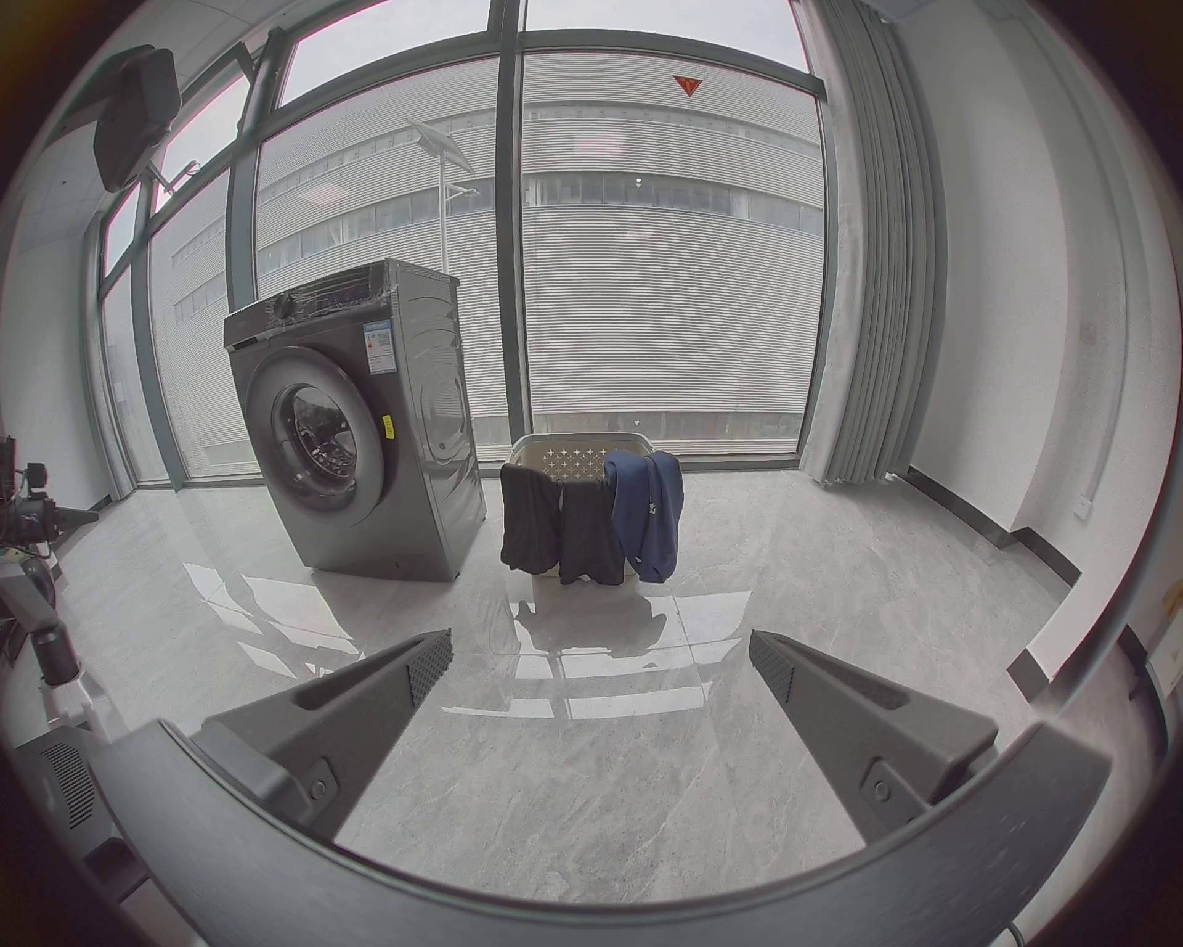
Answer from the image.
How far into the scene is the basket at (x=556, y=455), counting from the camera, in metres? Digits only.
Answer:
0.978
How far into the scene is the dark blue garment at (x=647, y=484), counting from the camera, in metres? Digits only.
Answer:
0.713
How far into the scene is the grey washing machine at (x=347, y=366), counting from the camera, in metres? Digits only.
Answer:
0.574
